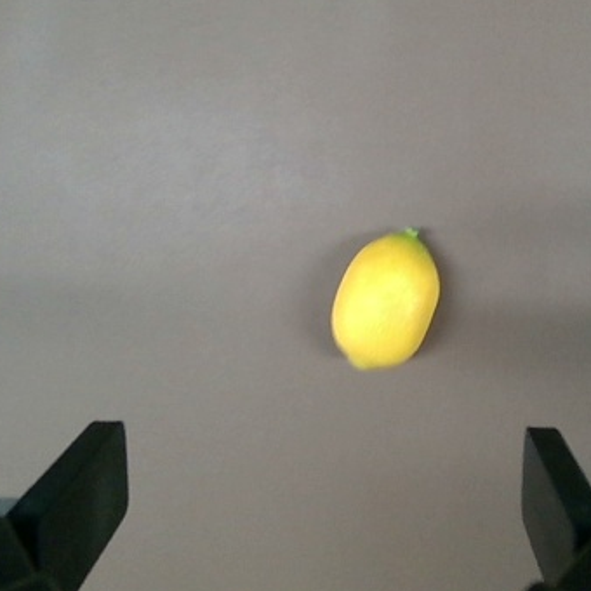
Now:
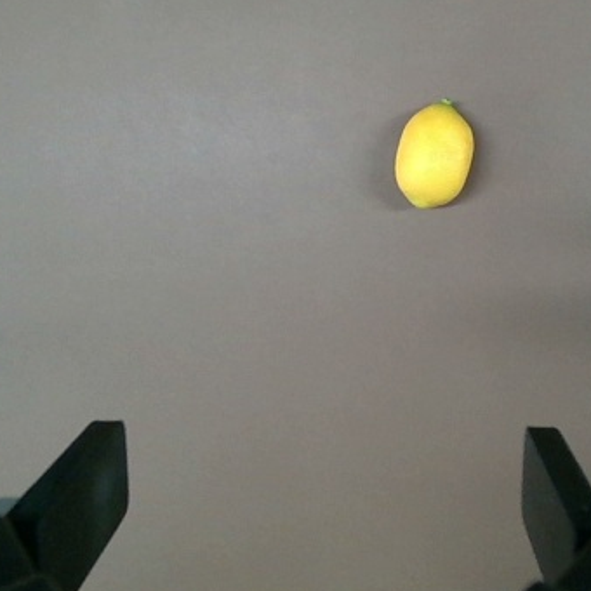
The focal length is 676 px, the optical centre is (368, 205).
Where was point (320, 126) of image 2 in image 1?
[256, 241]
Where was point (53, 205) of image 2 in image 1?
out of view
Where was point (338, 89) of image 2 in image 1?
[282, 197]
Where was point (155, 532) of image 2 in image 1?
out of view
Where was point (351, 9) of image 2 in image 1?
[309, 97]
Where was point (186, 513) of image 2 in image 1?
out of view
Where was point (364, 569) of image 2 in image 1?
out of view
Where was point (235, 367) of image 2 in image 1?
[120, 536]
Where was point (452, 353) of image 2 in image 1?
[398, 546]
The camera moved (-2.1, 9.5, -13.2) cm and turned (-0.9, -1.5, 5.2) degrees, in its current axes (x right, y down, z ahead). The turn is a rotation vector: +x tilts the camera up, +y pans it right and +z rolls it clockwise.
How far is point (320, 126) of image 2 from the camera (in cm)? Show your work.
Match in image 1: (256, 241)
Lens distortion: small
Corrected for the turn = (256, 241) rotated by (0.9, 1.5, -5.2) degrees = (277, 239)
Shift in y = 239 - 126 = 113 px
Pixels from centre = 239 - 205 = 34 px
Depth = (focal length * move down - pixels from centre * move ahead) / shift = (676 * 9.5 - 34 * (-13.2)) / 113 = (6422 - (-448.8)) / 113 = 6870.8 / 113 = 60.8 cm
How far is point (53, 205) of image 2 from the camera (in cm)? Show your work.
Match in image 1: out of view, so can't triangulate
Estimated depth ~ 63.0 cm
